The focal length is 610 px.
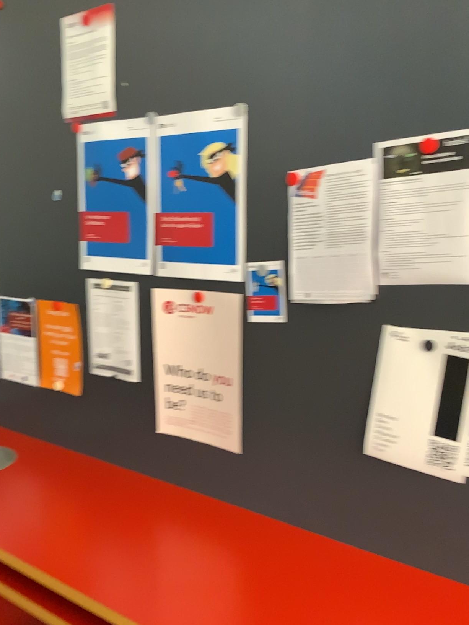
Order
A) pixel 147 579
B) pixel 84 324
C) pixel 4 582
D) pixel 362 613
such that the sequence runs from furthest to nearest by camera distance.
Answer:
1. pixel 84 324
2. pixel 4 582
3. pixel 147 579
4. pixel 362 613

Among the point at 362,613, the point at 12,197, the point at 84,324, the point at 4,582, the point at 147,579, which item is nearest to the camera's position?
the point at 362,613

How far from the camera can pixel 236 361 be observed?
5.09 feet

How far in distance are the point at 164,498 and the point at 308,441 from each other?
460mm

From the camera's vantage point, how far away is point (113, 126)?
67.2 inches

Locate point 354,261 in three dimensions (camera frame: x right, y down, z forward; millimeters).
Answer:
(257, -111, 1324)

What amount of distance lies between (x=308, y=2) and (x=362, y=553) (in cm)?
123

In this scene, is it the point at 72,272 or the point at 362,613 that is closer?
the point at 362,613

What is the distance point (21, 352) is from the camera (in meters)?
2.09

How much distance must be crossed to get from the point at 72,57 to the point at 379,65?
94 centimetres

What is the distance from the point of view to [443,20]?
118 cm

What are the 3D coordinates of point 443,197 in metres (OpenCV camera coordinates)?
(0.41, -0.23, 1.22)

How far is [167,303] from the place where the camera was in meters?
1.67

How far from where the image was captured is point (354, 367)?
1370 millimetres

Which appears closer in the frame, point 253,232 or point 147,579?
point 147,579

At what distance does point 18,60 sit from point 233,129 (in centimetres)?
87

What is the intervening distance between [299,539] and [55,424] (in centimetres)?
95

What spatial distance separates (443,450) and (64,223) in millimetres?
1260

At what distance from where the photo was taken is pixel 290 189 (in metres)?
1.41

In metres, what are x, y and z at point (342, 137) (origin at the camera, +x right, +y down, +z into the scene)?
(0.23, -0.38, 1.33)

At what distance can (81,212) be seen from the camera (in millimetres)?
1815

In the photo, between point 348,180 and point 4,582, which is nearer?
point 348,180

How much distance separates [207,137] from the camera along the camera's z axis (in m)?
1.52
